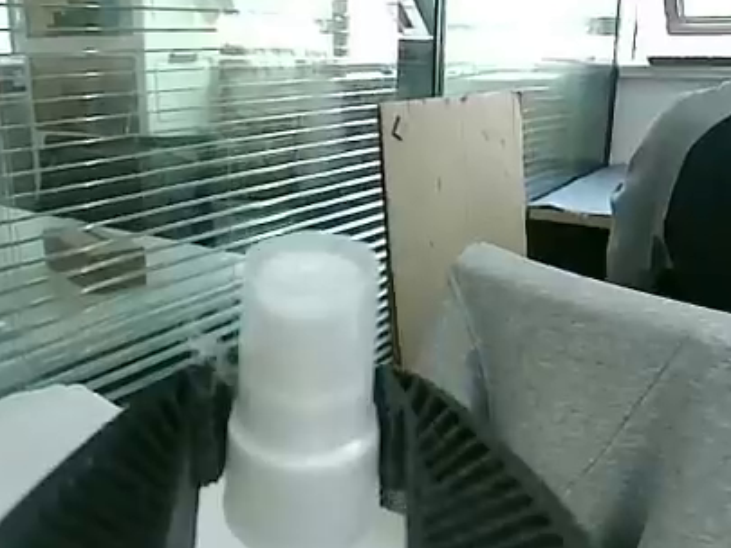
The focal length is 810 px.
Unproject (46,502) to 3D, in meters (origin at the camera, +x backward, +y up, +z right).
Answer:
(-0.094, -0.026, -0.037)

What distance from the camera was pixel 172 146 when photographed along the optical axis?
0.86m

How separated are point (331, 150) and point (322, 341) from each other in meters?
0.98

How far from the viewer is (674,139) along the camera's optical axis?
0.74 metres

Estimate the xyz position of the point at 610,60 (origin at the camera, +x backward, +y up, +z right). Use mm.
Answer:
(-1759, 459, 526)

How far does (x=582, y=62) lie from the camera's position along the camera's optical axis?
1656mm

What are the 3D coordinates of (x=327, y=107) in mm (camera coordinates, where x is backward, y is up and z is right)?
(-1058, 219, -50)

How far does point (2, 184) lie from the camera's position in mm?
714

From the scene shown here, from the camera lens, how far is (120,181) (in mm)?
819

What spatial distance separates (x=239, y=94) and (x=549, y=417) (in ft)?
1.83

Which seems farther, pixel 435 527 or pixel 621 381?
pixel 621 381

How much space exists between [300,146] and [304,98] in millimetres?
61

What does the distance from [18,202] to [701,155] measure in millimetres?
608

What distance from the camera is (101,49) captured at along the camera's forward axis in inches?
30.02

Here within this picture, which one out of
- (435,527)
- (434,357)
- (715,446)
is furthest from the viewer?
(434,357)

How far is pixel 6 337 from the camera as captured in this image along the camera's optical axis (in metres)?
0.75

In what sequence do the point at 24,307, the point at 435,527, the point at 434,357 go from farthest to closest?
1. the point at 24,307
2. the point at 434,357
3. the point at 435,527

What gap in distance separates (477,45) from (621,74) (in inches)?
26.79

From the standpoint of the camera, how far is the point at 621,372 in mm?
482

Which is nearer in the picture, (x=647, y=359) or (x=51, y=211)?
(x=647, y=359)

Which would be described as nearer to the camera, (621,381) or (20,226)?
(621,381)

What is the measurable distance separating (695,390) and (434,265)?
74.2 centimetres

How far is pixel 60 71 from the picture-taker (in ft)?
2.41
